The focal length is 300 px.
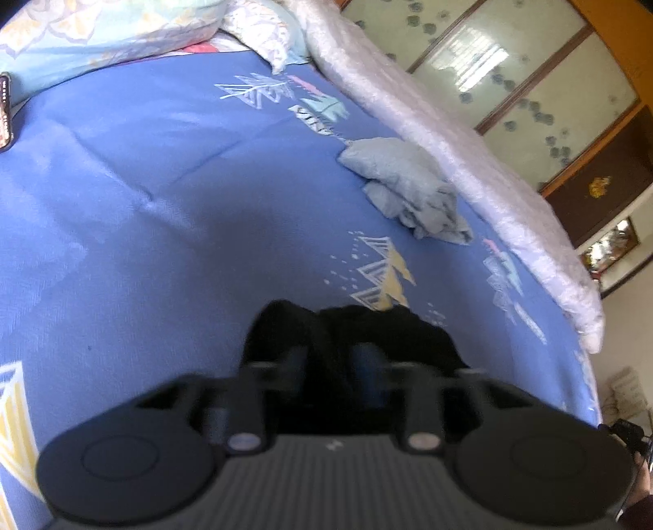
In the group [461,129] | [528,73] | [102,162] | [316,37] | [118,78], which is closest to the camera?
[102,162]

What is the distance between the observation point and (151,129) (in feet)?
0.755

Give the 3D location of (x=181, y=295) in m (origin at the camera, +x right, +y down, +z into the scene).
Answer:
(-0.098, 0.010, 0.178)

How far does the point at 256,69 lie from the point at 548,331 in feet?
2.984

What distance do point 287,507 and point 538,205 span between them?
4.898 feet

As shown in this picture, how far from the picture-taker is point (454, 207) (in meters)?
0.416

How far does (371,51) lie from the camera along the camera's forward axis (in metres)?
0.929

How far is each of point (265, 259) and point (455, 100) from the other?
209.8 cm

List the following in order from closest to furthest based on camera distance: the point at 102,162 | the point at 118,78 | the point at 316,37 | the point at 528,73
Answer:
the point at 102,162 → the point at 118,78 → the point at 316,37 → the point at 528,73

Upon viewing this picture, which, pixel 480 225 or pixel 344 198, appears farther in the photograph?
pixel 480 225

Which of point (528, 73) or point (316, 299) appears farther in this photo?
point (528, 73)

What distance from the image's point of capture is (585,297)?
84.6cm

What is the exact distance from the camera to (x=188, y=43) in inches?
13.70

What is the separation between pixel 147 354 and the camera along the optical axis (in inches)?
5.71

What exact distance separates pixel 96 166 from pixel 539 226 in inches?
47.58

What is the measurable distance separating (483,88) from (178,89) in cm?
207.2

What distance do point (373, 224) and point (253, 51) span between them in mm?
489

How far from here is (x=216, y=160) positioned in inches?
10.37

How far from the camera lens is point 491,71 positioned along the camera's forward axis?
4.868 ft

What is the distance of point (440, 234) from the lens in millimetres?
466

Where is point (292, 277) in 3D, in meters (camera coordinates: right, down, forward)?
(-0.034, -0.002, 0.244)

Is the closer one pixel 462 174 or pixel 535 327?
pixel 535 327

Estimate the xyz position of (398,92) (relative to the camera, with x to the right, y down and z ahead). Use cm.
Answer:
(19.2, -55.7, 76.5)
